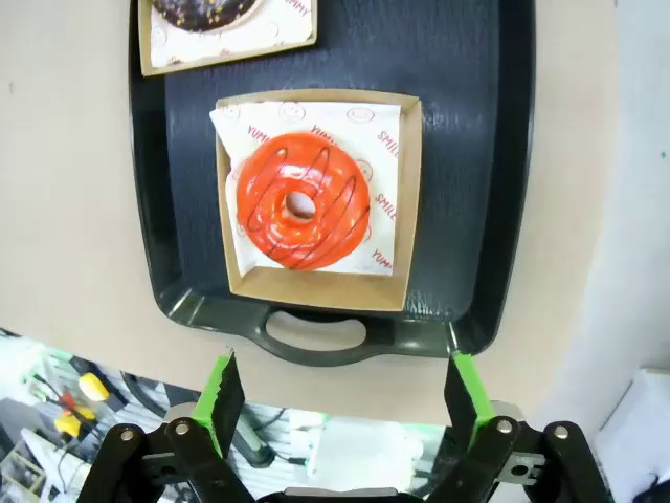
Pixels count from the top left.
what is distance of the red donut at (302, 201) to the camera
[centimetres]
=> It's about 25.1 cm away.
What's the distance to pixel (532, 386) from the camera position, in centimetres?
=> Roughly 31.9 cm.
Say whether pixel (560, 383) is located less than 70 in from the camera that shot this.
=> yes
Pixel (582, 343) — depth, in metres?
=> Estimated at 1.242 m.
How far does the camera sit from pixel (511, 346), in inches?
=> Looks like 12.1 in.
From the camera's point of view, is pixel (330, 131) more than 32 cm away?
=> no
